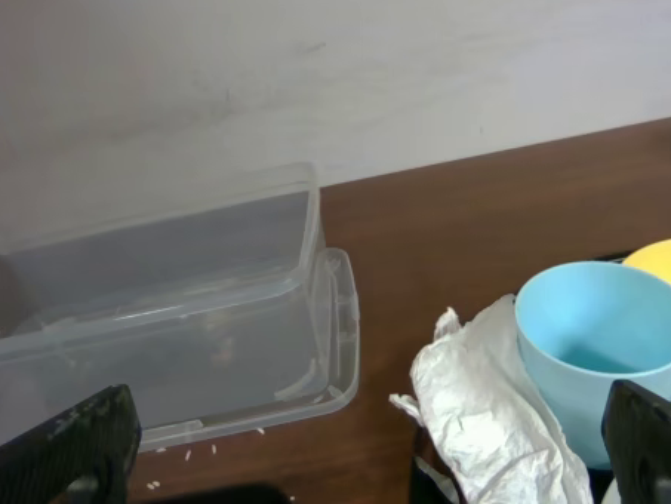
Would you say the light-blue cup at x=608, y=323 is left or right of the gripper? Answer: right
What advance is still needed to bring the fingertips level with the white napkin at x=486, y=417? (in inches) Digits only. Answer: 4.0
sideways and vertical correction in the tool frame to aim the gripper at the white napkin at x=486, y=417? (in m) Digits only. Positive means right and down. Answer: (0.055, 0.108)
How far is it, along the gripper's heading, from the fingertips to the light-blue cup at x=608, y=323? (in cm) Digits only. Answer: 14.3
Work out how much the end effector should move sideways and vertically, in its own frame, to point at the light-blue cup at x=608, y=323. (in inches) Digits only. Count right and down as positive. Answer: (5.0, 3.3)
